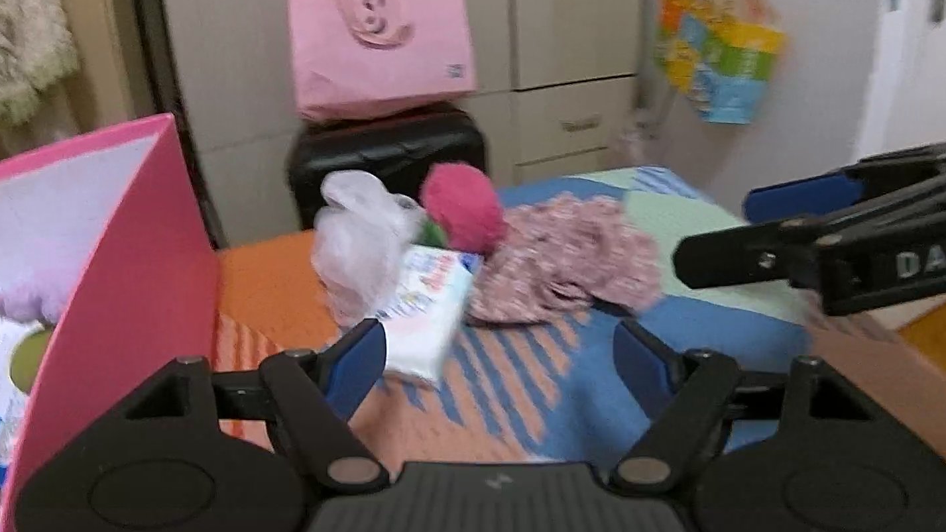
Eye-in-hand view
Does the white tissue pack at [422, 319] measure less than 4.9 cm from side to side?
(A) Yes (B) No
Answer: (A)
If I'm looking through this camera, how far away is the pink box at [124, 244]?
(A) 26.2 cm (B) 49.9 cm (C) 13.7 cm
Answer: (C)
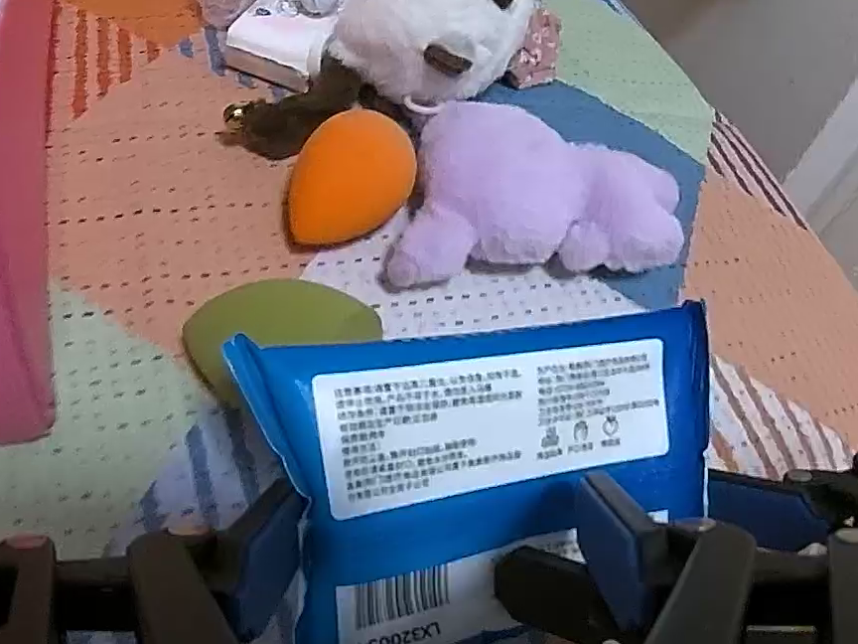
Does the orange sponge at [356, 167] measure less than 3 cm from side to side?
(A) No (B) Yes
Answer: (A)
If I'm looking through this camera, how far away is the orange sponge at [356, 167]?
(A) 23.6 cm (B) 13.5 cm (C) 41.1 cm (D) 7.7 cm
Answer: (A)
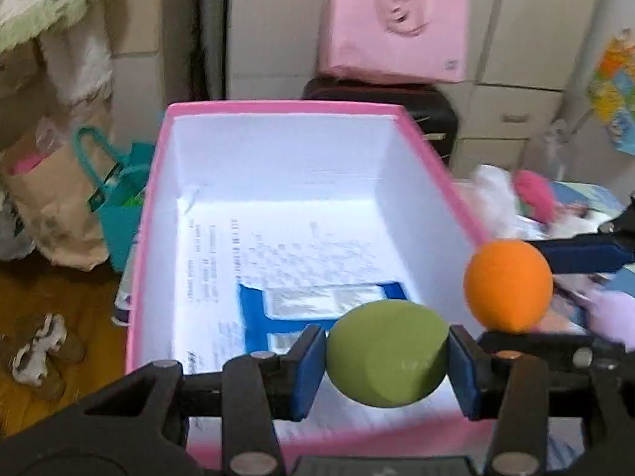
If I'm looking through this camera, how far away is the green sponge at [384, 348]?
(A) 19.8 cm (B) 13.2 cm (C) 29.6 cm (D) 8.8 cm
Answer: (B)
